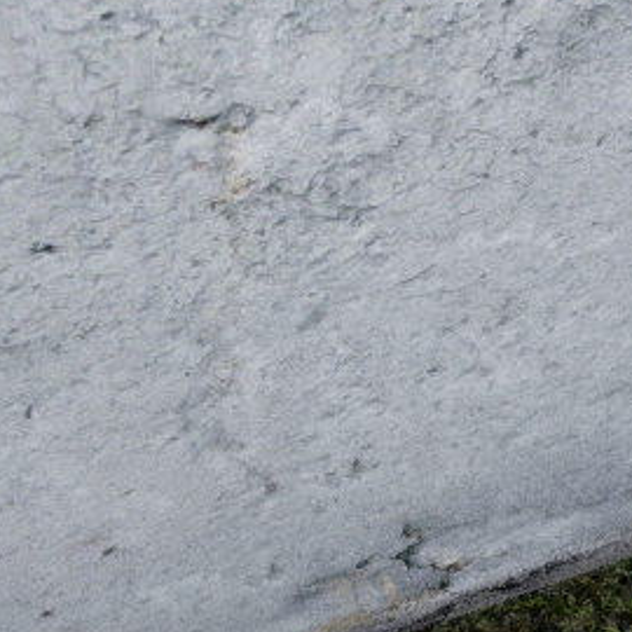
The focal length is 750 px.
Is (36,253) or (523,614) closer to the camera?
(36,253)

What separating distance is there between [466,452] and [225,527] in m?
1.07

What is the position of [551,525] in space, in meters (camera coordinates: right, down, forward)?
(1.33, 1.12, 4.35)

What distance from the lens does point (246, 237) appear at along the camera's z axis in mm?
2061

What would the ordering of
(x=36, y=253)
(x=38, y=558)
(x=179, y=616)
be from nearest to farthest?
(x=36, y=253) < (x=38, y=558) < (x=179, y=616)

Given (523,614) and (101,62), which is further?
(523,614)

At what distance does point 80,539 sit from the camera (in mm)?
3068

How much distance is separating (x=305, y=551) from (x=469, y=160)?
2.28 metres

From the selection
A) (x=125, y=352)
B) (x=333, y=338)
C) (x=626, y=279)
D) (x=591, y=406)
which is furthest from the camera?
(x=591, y=406)

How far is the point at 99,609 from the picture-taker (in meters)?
3.57

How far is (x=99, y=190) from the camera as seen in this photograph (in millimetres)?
1821

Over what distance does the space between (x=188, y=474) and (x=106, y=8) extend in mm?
1866

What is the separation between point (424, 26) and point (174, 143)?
66 cm

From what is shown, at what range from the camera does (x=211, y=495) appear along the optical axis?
3.08m

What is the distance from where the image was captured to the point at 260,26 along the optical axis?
1574 mm

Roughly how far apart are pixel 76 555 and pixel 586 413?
7.23ft

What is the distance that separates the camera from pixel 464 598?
4.84 meters

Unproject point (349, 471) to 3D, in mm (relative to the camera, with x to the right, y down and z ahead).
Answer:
(154, 606, 3236)

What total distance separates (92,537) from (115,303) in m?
1.30

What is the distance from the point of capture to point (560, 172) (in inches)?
85.3

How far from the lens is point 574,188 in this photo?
2.24 meters

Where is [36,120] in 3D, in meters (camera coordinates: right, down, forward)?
(-0.61, -0.44, 1.63)

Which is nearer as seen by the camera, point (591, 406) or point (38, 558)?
point (38, 558)
